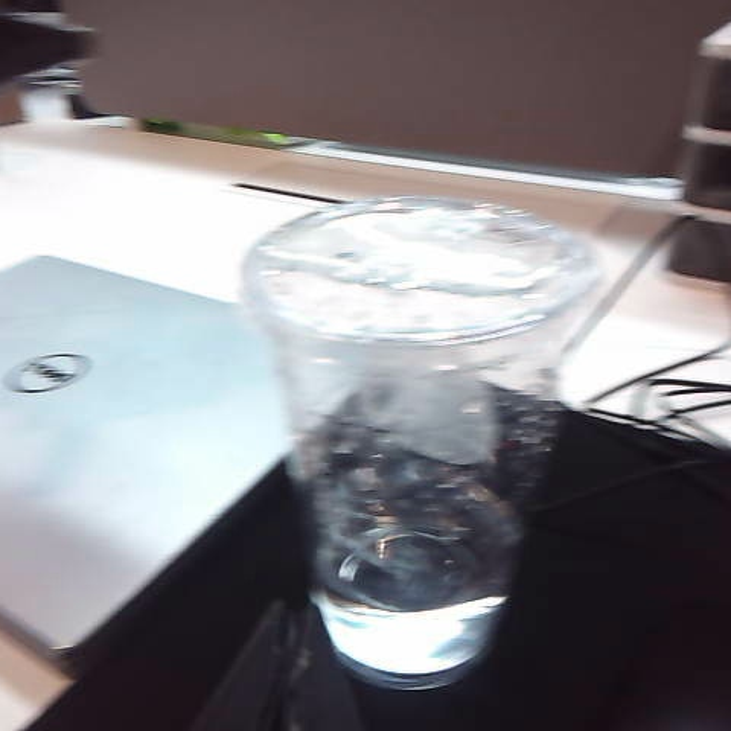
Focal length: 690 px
In this wrist-cam shot, is the cup right of the fingers?
Yes.
Lateral offset direction of the laptop relative to the TCP: left or right?
Left.
